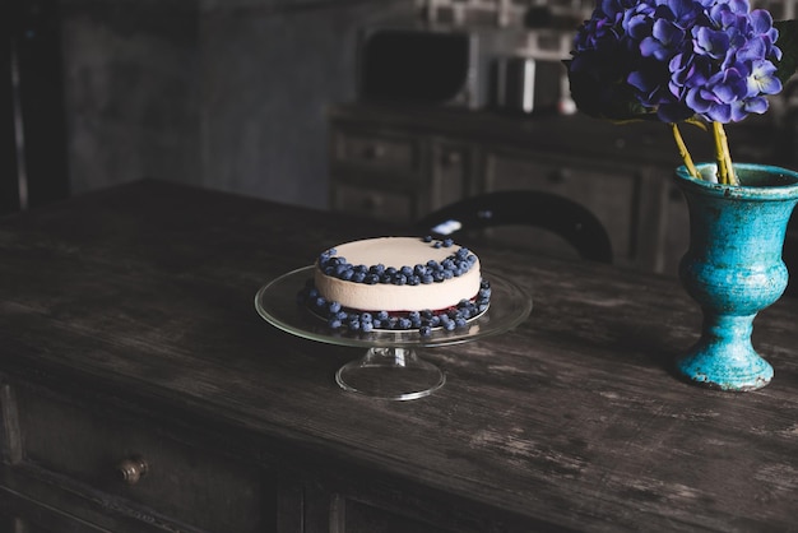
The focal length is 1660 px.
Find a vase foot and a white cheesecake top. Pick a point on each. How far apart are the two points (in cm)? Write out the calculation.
Vase foot: at (725, 371), depth ≈ 204.5 cm
White cheesecake top: at (393, 291), depth ≈ 200.9 cm
Offset across the image ≈ 42.2 cm
Depth offset = 204.5 − 200.9 = 3.6 cm
Straight-line distance = √(offset across the image² + depth offset²) = √(42.2² + 3.6²) = 42.4 cm
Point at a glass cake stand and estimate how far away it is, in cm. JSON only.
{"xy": [388, 346], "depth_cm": 194.6}
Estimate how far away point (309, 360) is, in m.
2.122
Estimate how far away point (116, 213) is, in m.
2.820
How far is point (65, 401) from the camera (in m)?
2.125
